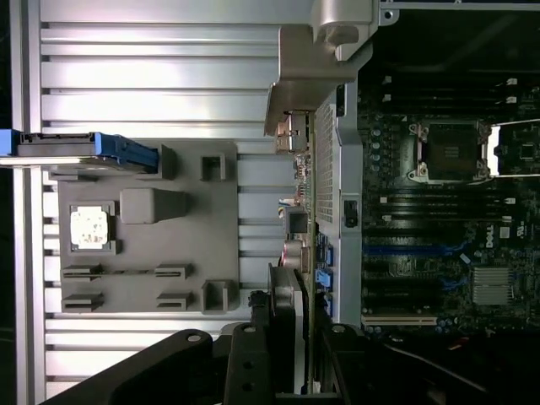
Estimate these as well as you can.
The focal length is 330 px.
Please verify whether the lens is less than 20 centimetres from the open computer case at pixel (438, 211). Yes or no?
no

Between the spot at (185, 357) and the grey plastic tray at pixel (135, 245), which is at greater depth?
the grey plastic tray at pixel (135, 245)

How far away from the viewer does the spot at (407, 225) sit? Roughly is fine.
around 39 centimetres

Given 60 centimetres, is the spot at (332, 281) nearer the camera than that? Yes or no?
yes

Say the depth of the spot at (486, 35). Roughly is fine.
around 29 centimetres

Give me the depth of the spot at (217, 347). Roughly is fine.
around 10 centimetres

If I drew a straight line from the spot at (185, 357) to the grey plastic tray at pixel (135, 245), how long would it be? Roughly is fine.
around 34 centimetres

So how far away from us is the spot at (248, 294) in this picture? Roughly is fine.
around 41 centimetres

